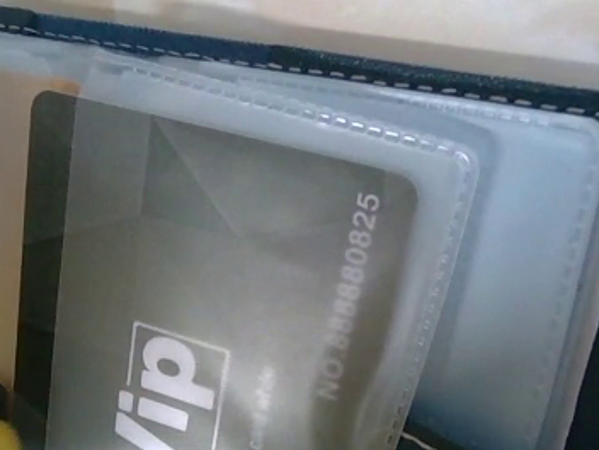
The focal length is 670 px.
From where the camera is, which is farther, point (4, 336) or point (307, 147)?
point (4, 336)

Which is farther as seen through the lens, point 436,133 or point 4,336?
point 4,336

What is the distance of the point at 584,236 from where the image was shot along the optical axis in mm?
72

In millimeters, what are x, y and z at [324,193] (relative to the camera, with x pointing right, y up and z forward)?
(3, 4, 82)

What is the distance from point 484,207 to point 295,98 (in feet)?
0.090

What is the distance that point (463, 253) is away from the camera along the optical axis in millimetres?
78

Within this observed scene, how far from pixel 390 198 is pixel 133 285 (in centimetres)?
3.9

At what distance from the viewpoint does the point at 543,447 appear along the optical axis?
7.4cm

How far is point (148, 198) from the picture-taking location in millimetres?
92

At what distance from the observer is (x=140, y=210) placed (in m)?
0.093

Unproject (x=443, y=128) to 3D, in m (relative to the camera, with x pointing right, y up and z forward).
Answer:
(0.017, 0.011, 0.079)

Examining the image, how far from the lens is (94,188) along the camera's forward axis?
0.096 meters

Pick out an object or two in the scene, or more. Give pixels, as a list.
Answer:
- clear sleeve [456,225]

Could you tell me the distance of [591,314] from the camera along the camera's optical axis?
0.238 ft

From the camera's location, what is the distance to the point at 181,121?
3.55 inches

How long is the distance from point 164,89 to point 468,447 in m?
0.060

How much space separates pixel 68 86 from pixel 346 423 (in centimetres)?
6.0
